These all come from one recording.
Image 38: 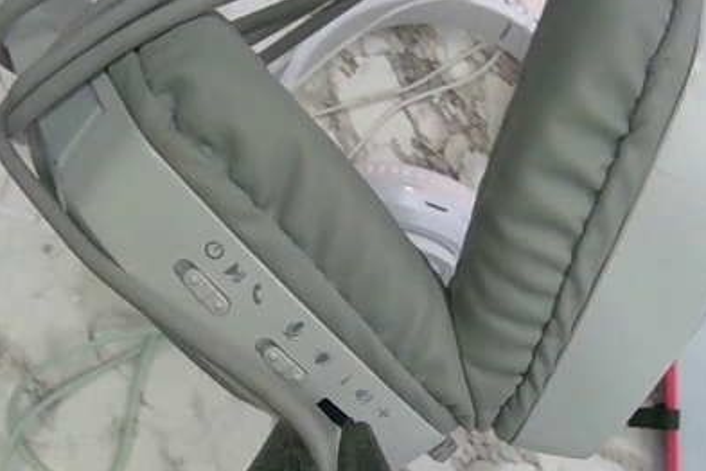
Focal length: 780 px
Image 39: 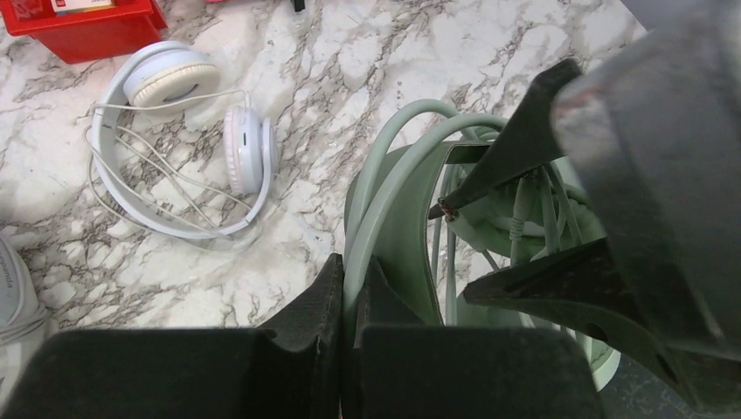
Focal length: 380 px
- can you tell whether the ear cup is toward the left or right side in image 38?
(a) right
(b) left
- (b)
